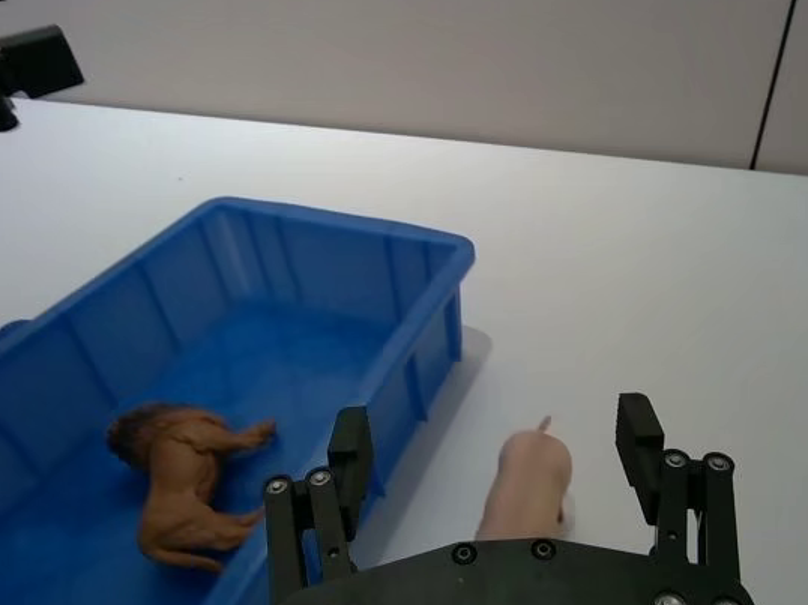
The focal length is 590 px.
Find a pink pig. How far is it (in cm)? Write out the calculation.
Position in the image: (524, 488)
Opposite edges: (496, 475), (569, 486)
Apparent size = sqrt((569 - 496)**2 + (486 - 475)**2) = 74 px
Actual size ~ 2.9 cm
Distance from the camera = focal length * actual size / apparent size = 590 * 2.9 / 74 = 23.1 cm
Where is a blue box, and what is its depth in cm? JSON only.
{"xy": [433, 257], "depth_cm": 32.6}
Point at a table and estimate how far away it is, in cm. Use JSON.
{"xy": [718, 282], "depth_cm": 39.7}
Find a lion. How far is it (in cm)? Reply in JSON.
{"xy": [188, 476], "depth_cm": 24.9}
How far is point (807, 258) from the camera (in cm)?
41.4
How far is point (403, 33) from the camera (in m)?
0.556
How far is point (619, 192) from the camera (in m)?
0.496
